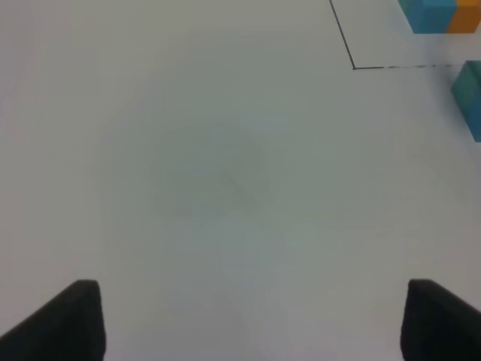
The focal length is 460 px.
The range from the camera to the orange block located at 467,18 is 540 mm.
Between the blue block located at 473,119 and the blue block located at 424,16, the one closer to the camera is the blue block located at 473,119.
